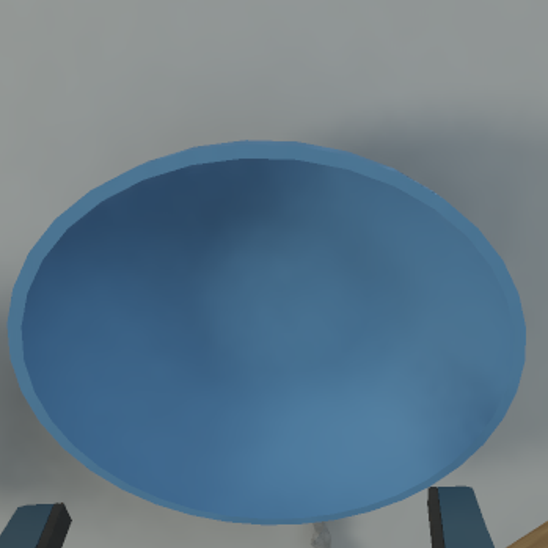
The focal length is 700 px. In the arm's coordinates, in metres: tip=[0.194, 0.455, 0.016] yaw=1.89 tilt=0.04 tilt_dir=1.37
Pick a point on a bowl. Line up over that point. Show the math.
Bowl: at (267, 333)
Going straight down, the gripper lands at: (267, 307)
Gap right in the image ≈ -0.001 m
Gap up in the image ≈ -0.009 m
Image right, in the arm's axes = (cos(yaw), sin(yaw)) = (cos(1.89), sin(1.89)) = (-0.314, 0.949)
Image up, in the arm's axes = (-sin(yaw), cos(yaw)) = (-0.949, -0.314)
Move = gap right × image right + gap up × image up = -0.001 × (-0.314, 0.949) + (-0.009) × (-0.949, -0.314) = (0.009, 0.002) m
Goal = tip + move = (0.194, 0.455) + (0.009, 0.002) = (0.203, 0.457) m
Distance to move = √(0.009² + 0.002²) = 0.009 m
Lined up already (within 0.02 m)? 0.009 < 0.02, so yes
